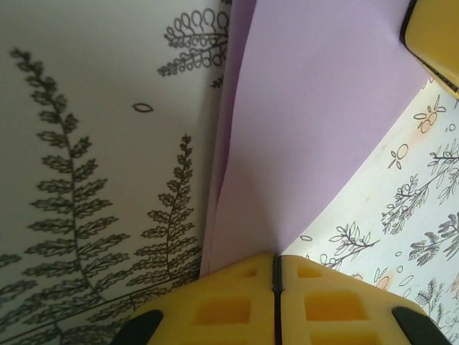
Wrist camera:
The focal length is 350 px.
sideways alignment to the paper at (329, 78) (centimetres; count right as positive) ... 1.2
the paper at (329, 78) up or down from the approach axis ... up
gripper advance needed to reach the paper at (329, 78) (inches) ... 0.5
